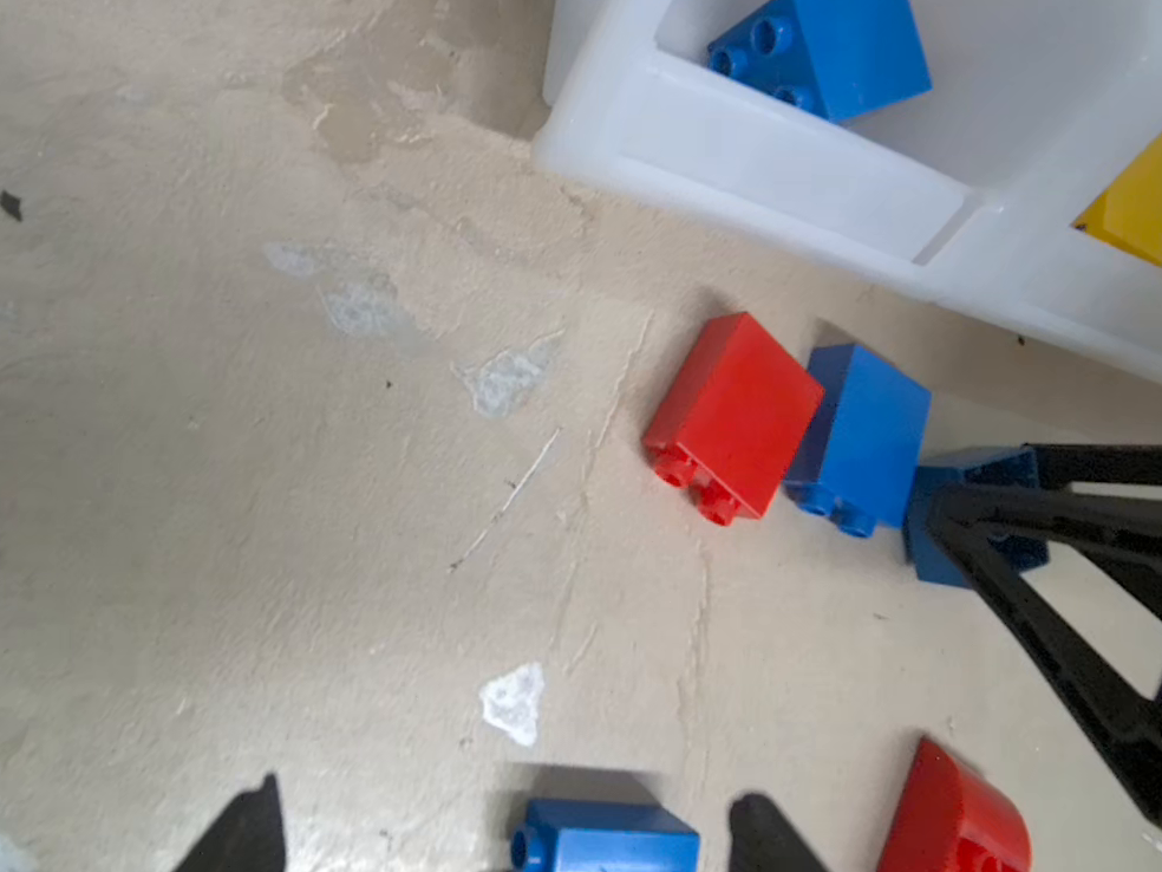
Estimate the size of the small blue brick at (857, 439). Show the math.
Actual size ≈ 4.5 cm
Edge pixels: (839, 527), (875, 355)
Size in pixels = √((875 - 839)² + (527 - 355)²) = 176 px
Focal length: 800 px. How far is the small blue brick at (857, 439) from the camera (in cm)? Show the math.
Depth = focal length · actual size / size in pixels = 800 · 4.5 / 176 = 20.5 cm
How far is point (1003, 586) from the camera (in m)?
0.204
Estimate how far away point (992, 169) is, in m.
0.190
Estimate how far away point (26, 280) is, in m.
0.152
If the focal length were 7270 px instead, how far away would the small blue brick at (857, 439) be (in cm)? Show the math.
Depth = focal length · actual size / size in pixels = 7270 · 4.5 / 176 = 185.9 cm
